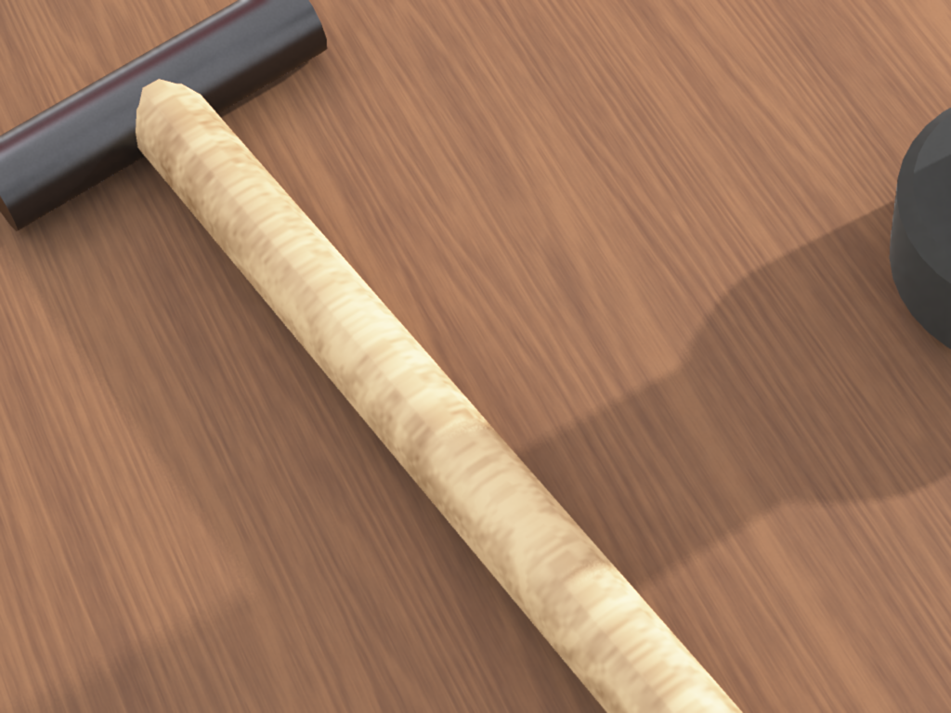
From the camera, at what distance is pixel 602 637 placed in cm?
47.3

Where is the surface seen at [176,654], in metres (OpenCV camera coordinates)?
(-0.077, 0.077, 0.509)

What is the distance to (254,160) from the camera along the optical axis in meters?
0.573

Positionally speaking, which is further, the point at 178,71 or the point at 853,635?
the point at 178,71

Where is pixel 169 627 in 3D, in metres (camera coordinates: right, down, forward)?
(-0.079, 0.070, 0.514)

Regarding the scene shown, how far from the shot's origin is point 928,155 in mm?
531

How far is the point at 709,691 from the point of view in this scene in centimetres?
46.4

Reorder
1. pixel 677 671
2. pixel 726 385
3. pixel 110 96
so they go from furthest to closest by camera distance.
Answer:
pixel 110 96, pixel 726 385, pixel 677 671

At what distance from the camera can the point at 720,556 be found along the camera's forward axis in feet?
1.670

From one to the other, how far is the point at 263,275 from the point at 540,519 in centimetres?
11.4

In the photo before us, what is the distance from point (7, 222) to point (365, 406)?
0.144 m

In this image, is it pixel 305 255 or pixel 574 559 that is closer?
pixel 574 559

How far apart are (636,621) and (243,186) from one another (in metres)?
0.176

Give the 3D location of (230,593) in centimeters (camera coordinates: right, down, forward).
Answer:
(-6.4, 6.2, 51.7)

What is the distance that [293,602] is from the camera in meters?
0.514

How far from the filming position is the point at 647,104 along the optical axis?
1.957ft

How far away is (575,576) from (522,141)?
0.534ft

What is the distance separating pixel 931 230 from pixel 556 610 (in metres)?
0.142

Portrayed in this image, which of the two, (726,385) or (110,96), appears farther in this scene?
(110,96)

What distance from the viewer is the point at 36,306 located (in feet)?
1.892

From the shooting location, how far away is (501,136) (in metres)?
0.595

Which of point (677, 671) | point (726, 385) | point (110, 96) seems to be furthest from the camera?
point (110, 96)
